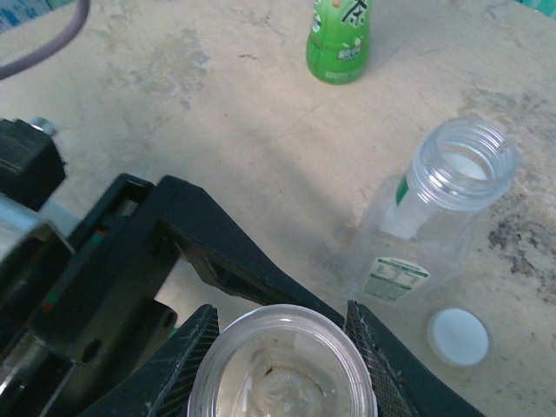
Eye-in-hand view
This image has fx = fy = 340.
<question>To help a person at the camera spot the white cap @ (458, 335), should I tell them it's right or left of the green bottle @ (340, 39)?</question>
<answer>right</answer>
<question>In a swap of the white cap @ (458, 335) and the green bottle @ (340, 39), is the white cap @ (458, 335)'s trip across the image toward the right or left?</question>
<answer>left</answer>
